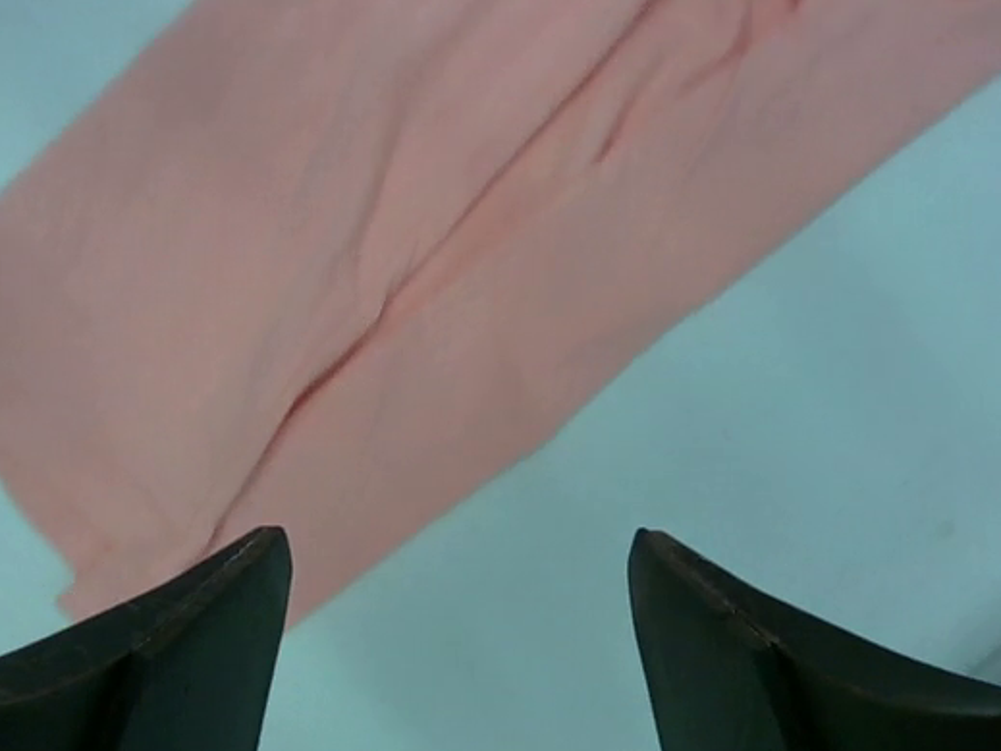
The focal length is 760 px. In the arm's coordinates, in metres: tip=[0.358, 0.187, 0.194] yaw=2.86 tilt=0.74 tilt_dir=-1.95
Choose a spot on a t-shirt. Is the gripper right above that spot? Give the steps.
T-shirt: pixel (405, 228)
Spot straight below the gripper: (427, 432)
Error right in the image ~ -0.008 m
Error up in the image ~ 0.087 m
Image right, in the arm's axes = (cos(yaw), sin(yaw)) = (cos(2.86), sin(2.86)) = (-0.961, 0.278)
Image up, in the arm's axes = (-sin(yaw), cos(yaw)) = (-0.278, -0.961)
Move = error right * image right + error up * image up = -0.008 * (-0.961, 0.278) + 0.087 * (-0.278, -0.961) = (-0.016, -0.086) m
New position = tip + move = (0.358, 0.187) + (-0.016, -0.086) = (0.342, 0.101) m
Length of the move = sqrt((-0.016)**2 + (-0.086)**2) = 0.087 m
Lined up (within 0.02 m)? 0.087 >= 0.02, so no
